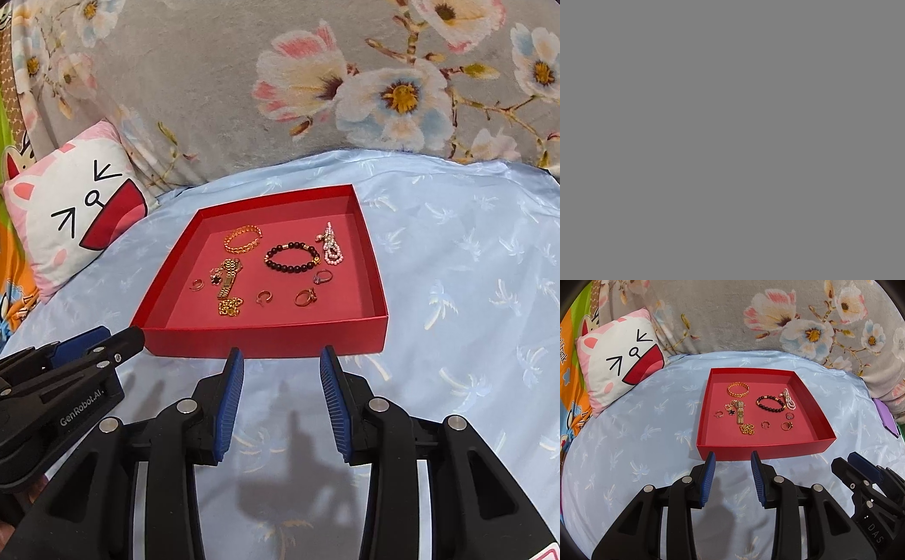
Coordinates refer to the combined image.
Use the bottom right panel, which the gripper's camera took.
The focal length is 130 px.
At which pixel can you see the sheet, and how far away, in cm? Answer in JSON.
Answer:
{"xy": [646, 430], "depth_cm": 25.1}

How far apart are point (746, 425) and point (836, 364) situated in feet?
1.753

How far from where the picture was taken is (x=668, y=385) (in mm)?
366

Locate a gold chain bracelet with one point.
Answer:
(738, 389)

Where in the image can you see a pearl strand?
(789, 399)

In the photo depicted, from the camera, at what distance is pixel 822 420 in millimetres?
229

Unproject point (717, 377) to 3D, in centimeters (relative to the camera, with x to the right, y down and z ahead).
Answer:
(-4.2, -12.0, 35.7)

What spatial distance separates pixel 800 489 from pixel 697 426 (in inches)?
9.03

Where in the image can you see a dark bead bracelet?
(770, 403)

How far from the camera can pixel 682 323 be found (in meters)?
0.382

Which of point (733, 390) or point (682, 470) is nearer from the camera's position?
point (682, 470)

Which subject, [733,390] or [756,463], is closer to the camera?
[756,463]

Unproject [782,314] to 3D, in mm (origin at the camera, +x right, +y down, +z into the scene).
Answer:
(170, -357, 320)

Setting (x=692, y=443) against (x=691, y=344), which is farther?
(x=691, y=344)

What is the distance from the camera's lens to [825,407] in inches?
12.11

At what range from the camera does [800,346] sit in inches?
16.27

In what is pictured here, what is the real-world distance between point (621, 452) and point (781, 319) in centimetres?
59.9

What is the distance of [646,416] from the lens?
0.280 m

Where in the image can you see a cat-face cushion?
(618, 364)

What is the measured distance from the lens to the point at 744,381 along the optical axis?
0.369m

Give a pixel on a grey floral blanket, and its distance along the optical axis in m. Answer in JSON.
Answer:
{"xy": [754, 316], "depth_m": 0.349}

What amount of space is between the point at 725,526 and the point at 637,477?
6.80 inches

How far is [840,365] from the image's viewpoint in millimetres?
414
